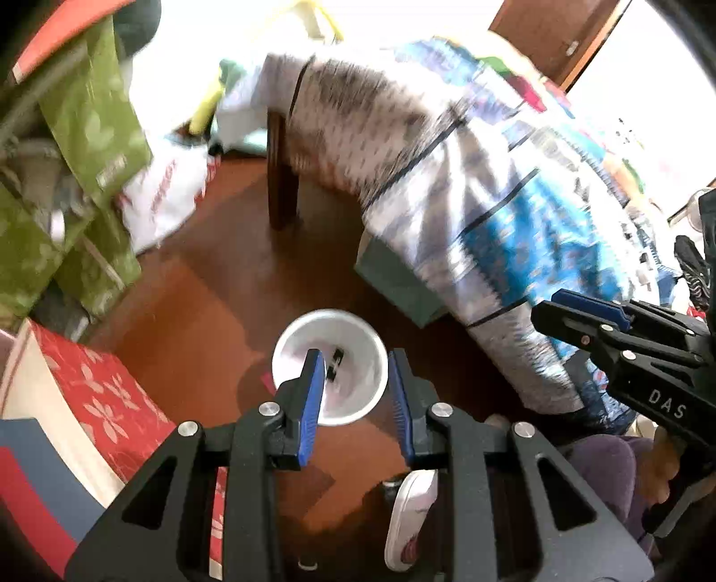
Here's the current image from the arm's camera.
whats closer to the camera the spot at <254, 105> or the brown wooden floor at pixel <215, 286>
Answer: the spot at <254, 105>
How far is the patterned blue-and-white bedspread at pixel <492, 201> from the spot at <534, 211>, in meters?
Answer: ~0.059 m
